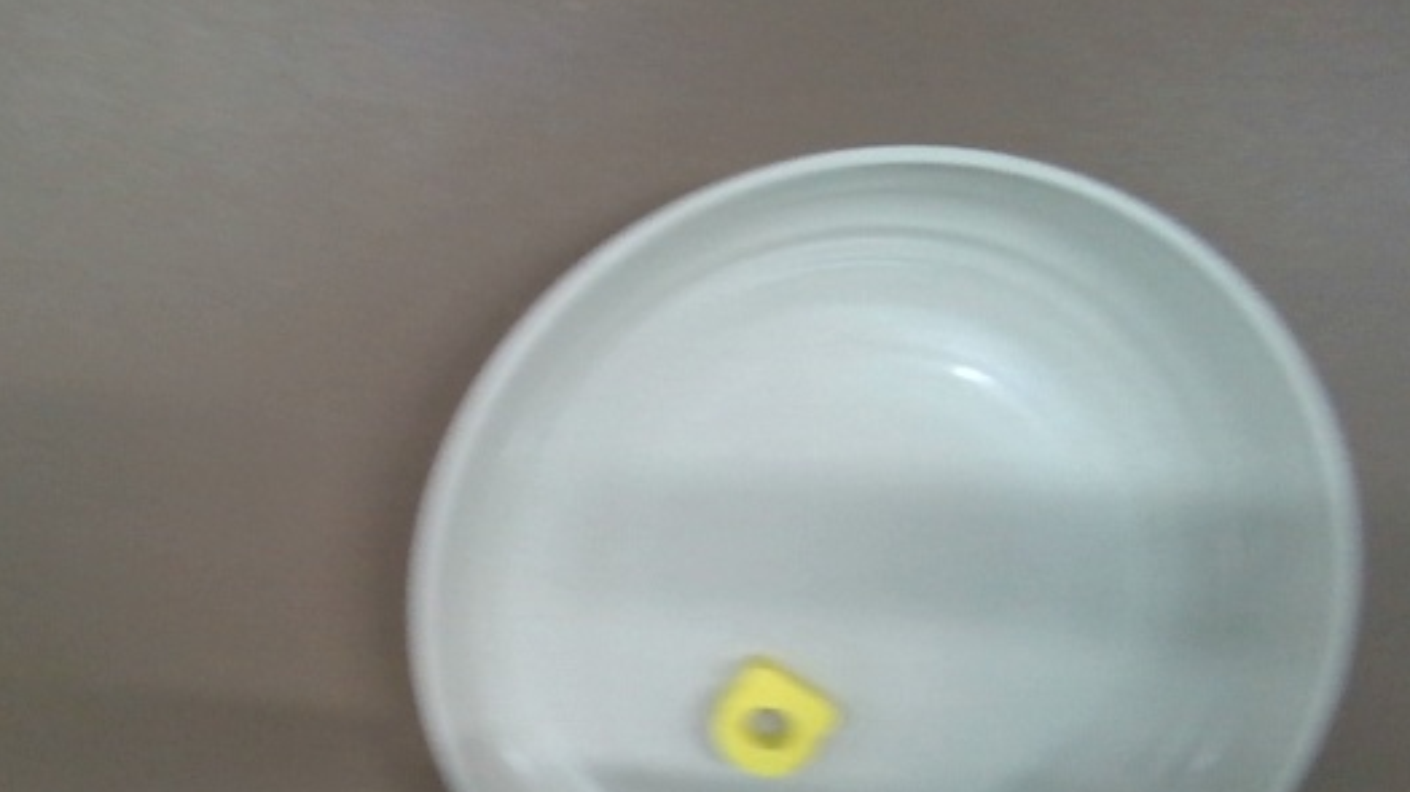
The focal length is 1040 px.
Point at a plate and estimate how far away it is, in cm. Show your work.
Position in the image: (887, 546)
Endpoints: (412, 582), (1357, 582)
Apparent span = 1357 − 412 = 945 px
True span ≈ 19.8 cm
Distance = focal length × true span / apparent span = 1040 × 19.8 / 945 = 21.8 cm
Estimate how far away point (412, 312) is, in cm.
23.8
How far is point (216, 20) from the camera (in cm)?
22.5
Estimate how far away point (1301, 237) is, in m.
0.222
